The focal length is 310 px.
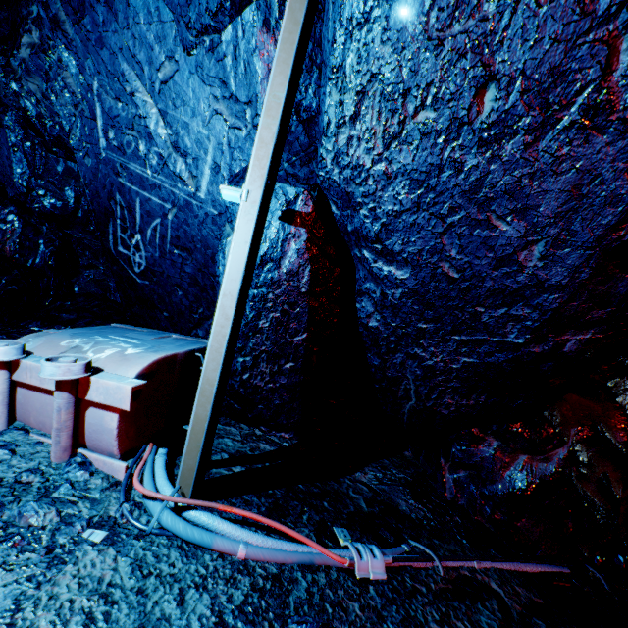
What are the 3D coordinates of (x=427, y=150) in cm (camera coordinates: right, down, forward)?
(52, -76, 145)

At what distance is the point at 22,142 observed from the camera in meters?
4.77

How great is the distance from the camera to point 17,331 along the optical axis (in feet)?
11.6

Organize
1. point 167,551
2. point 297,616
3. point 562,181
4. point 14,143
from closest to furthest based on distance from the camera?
point 562,181
point 297,616
point 167,551
point 14,143

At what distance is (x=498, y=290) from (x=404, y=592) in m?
1.75

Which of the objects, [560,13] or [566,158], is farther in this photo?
[566,158]

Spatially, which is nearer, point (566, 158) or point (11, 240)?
point (566, 158)

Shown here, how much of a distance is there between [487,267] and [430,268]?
30cm

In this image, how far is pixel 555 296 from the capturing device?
156 cm

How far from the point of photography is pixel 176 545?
1651mm

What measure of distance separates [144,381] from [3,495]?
87 centimetres

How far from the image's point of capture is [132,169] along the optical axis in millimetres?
3146

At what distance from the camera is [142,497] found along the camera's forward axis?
1952mm

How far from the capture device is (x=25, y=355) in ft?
7.55

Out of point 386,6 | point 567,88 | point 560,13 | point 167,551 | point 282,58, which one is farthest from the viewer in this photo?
point 282,58

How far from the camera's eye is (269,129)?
1.76 meters

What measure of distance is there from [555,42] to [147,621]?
2.61 m

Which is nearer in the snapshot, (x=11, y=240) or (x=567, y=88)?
(x=567, y=88)

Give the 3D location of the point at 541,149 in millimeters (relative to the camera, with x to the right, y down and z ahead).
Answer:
(904, -654, 1250)

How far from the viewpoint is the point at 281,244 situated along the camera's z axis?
244 cm

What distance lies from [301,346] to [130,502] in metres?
1.59

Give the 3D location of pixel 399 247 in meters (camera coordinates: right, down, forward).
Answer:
(0.51, -0.39, 1.87)

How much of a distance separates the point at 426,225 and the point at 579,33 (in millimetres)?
842
